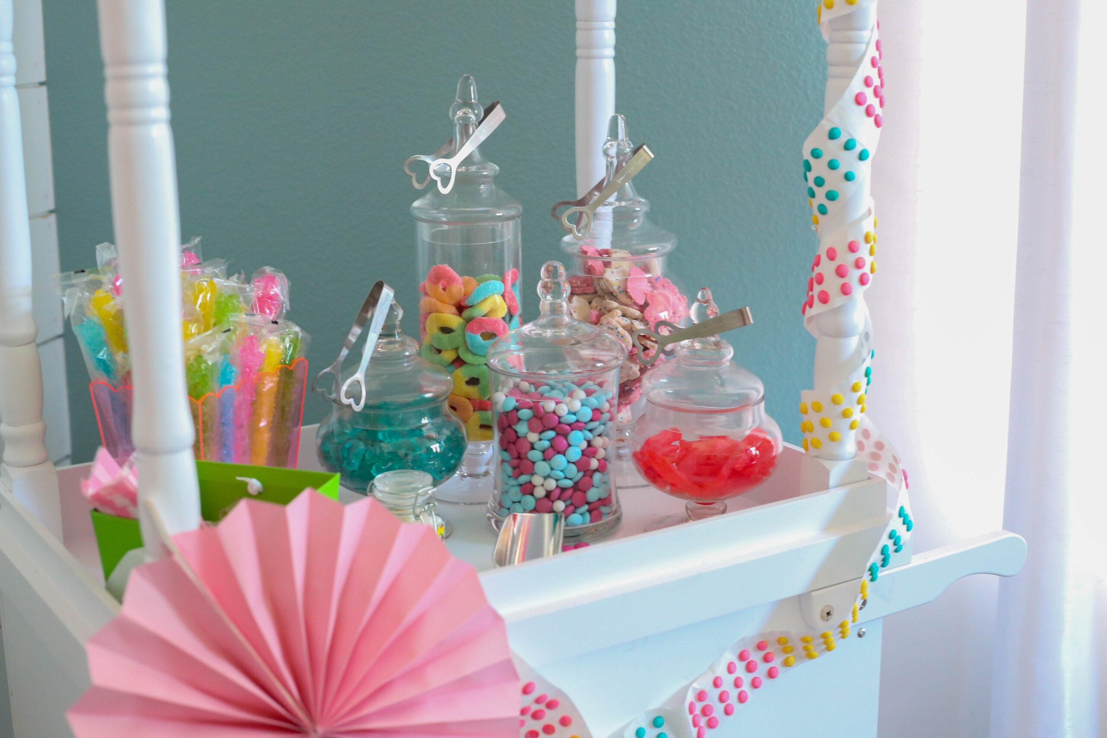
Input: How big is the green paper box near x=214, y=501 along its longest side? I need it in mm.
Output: 181 millimetres
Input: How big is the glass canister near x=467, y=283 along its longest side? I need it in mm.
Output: 392 millimetres
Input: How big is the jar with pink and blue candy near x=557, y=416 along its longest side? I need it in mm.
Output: 233 millimetres
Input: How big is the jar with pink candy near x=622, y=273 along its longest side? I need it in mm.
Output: 311 millimetres
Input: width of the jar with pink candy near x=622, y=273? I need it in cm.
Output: 9.2 centimetres
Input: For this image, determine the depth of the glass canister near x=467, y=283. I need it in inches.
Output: 54.0 inches
